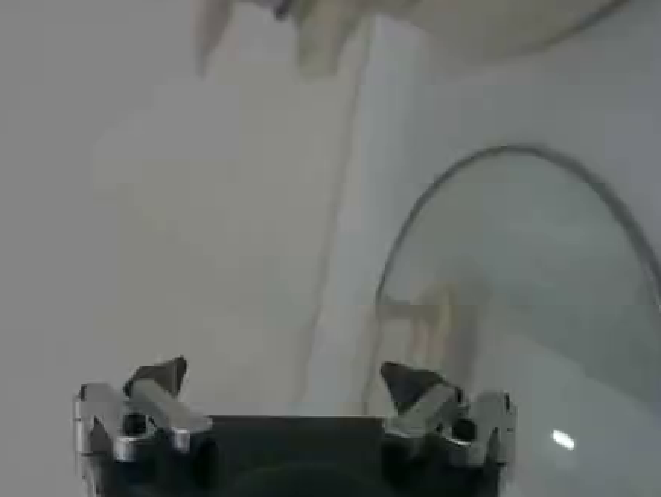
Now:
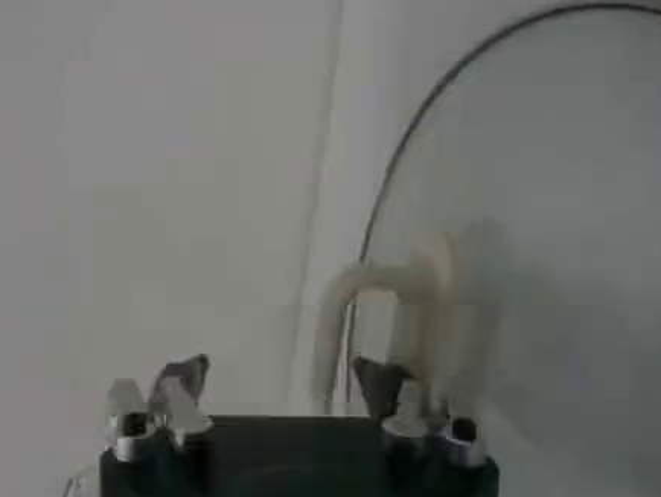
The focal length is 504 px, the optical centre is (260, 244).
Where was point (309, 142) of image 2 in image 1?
[330, 189]
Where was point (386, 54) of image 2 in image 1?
[398, 133]
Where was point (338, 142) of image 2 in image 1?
[356, 192]
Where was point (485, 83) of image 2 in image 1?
[468, 174]
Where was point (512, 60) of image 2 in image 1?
[485, 164]
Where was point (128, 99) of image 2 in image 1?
[188, 149]
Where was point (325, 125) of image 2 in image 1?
[343, 176]
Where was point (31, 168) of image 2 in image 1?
[106, 199]
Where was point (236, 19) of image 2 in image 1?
[278, 89]
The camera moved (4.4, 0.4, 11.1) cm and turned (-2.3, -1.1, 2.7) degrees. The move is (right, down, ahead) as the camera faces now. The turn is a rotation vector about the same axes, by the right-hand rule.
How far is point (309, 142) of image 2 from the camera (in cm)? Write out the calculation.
Same point in image 1: (330, 189)
Lens distortion: small
With the camera's turn undone = (330, 189) rotated by (2.3, 1.1, -2.7) degrees = (337, 165)
Parallax in x = 337 - 309 = 28 px
Pixels from centre = 337 - 260 = 77 px
Depth = (focal length * move right - pixels from centre * move ahead) / parallax = (504 * 4.4 - 77 * 11.1) / 28 = (2217.6 - 854.7) / 28 = 1362.9 / 28 = 48.7 cm
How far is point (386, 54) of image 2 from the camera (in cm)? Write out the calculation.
Same point in image 1: (398, 133)
Lens distortion: small
With the camera's turn undone = (398, 133) rotated by (2.3, 1.1, -2.7) degrees = (404, 104)
Parallax in y = 104 - 54 = 50 px
Pixels from centre = 104 - 244 = -140 px
Depth = (focal length * move down - pixels from centre * move ahead) / parallax = (504 * 0.4 - (-140) * 11.1) / 50 = (201.6 - (-1554)) / 50 = 1755.6 / 50 = 35.1 cm
